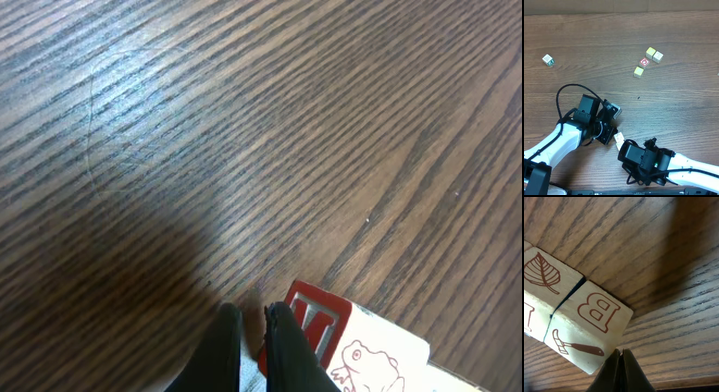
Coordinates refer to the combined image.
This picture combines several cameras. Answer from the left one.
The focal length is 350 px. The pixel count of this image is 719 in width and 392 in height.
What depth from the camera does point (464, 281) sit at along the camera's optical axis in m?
0.144

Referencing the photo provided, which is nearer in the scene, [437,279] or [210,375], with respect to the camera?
[210,375]

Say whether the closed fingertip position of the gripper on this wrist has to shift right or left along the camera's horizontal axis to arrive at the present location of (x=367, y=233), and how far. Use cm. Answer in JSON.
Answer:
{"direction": "right", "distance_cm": 4.1}

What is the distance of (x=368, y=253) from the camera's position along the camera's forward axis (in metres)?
0.126

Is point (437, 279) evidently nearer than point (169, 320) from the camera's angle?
No

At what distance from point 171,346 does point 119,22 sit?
0.091 metres

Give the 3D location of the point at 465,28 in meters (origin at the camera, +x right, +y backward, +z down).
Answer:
(0.082, -0.142, -0.067)

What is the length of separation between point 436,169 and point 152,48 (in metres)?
0.110

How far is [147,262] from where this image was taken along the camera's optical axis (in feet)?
0.320

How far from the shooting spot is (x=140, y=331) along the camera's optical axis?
0.097 metres

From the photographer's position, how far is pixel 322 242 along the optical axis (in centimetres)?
11.9

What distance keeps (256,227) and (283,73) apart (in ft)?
0.161

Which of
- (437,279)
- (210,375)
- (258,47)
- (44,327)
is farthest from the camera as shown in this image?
(437,279)

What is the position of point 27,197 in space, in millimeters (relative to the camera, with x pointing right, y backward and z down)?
(-59, -86, 0)

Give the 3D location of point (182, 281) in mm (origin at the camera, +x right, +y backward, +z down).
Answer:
(-23, -101, 25)

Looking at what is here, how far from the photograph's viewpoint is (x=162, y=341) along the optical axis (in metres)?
0.099

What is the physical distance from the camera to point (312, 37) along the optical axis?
0.116m

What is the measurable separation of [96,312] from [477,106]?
0.517 ft

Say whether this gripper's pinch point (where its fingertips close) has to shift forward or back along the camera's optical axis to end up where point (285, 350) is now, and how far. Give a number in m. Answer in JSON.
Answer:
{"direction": "back", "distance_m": 0.026}

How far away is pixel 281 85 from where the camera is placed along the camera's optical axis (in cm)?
11.2

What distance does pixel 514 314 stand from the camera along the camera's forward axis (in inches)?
6.14

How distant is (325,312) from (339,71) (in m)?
0.078

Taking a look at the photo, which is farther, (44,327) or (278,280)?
(278,280)

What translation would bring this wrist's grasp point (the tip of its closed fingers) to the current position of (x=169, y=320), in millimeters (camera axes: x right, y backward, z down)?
(-22, -5, 2)

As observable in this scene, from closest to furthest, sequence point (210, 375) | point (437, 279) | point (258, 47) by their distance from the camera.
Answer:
point (210, 375), point (258, 47), point (437, 279)

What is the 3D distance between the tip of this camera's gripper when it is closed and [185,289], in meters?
0.020
